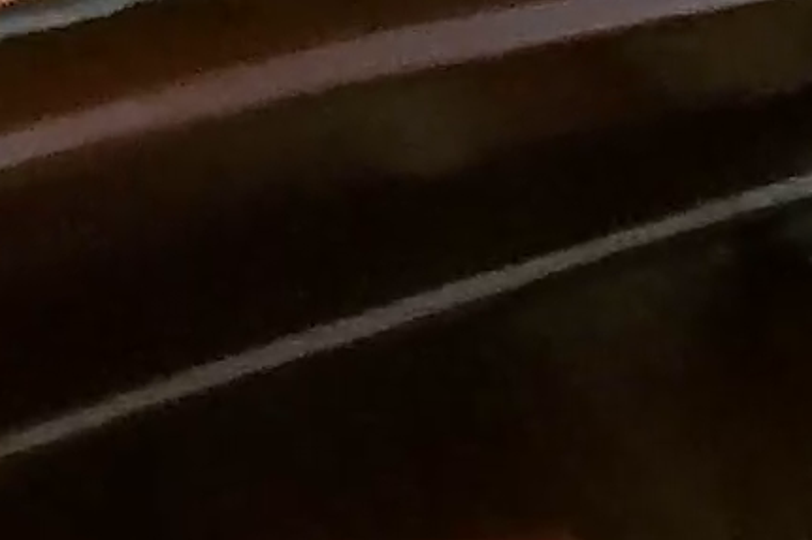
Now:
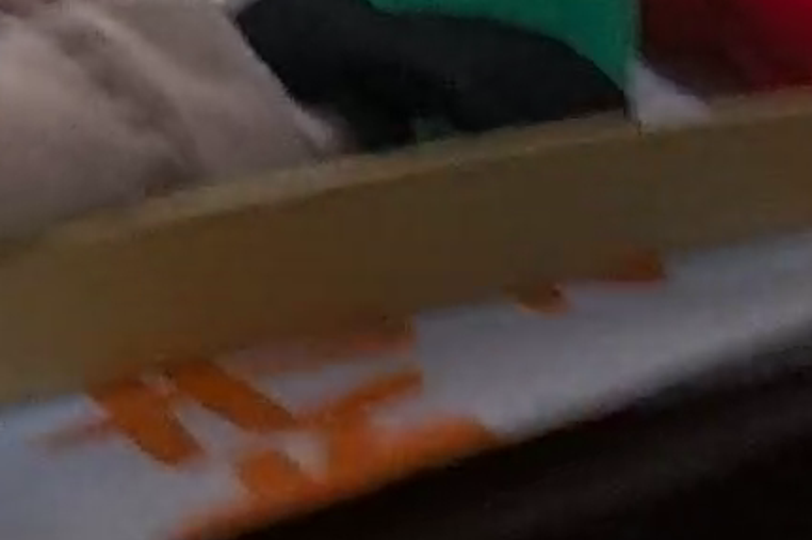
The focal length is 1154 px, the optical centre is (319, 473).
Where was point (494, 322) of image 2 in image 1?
out of view
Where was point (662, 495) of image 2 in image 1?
[556, 48]
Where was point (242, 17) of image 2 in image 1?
out of view
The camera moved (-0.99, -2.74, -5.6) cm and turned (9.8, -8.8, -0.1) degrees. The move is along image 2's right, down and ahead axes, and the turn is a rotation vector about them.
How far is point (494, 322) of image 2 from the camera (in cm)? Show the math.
Same point in image 1: out of view, so can't triangulate
Estimated depth ~ 18.5 cm
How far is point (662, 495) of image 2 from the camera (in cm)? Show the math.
Same point in image 1: (556, 48)
Lens distortion: too large to triangulate
Estimated depth ~ 16.6 cm
